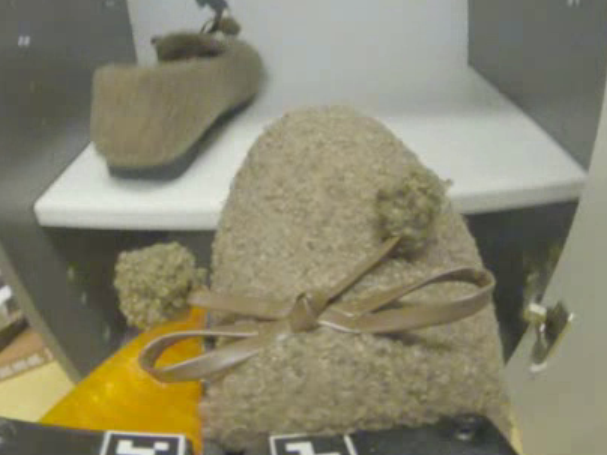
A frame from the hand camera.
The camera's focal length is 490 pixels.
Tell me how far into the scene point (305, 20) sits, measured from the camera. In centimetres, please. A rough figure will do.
46 cm
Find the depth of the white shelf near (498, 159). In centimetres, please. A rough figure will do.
33 cm
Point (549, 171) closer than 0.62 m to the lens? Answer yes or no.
yes
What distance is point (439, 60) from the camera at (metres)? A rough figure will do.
0.49 m
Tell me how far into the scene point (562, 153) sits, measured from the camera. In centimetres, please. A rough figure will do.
32 cm
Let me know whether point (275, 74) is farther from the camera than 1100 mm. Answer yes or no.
no
